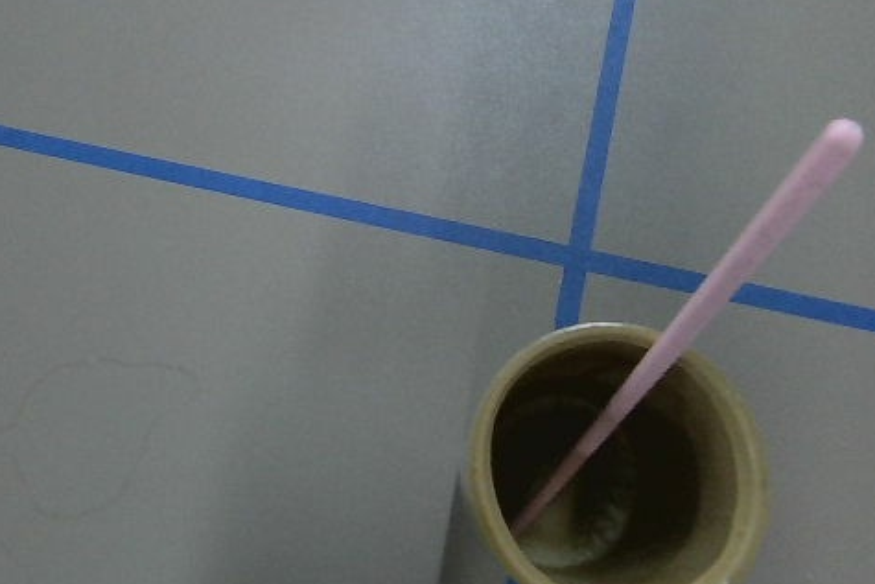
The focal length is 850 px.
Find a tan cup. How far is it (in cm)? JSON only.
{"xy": [656, 527], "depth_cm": 30.7}
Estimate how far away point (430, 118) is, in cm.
40.9
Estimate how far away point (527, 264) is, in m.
0.385
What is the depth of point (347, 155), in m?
0.407
